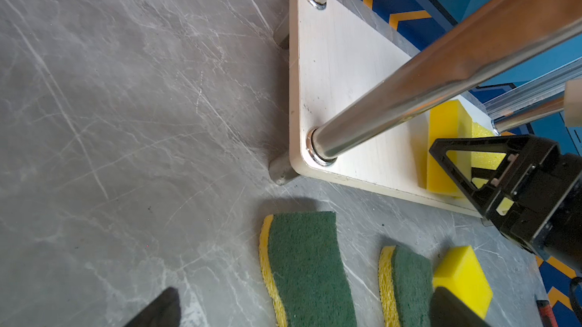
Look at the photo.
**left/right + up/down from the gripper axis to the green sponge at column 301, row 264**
Left 0.2 centimeters, down 7.6 centimeters.

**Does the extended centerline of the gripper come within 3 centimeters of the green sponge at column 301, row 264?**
Nope.

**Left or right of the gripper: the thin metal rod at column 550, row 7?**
Right.

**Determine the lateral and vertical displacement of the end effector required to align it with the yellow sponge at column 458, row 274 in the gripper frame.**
Right 19.3 centimeters, down 18.3 centimeters.

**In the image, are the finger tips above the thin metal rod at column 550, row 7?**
Nope.

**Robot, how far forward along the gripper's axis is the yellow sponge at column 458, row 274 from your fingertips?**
16.4 centimeters.

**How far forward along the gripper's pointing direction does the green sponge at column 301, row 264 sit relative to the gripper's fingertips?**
8.5 centimeters.

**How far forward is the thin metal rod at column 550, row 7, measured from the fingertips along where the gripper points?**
4.6 centimeters.

